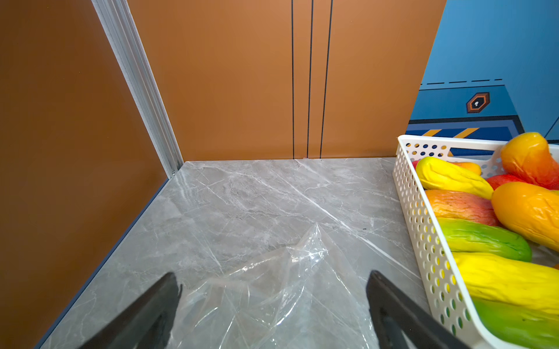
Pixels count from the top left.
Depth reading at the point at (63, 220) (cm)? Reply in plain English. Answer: 30.4 cm or so.
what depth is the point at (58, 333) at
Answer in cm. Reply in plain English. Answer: 23.8 cm from the camera.
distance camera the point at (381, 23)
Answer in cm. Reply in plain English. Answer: Somewhere near 37.4 cm.
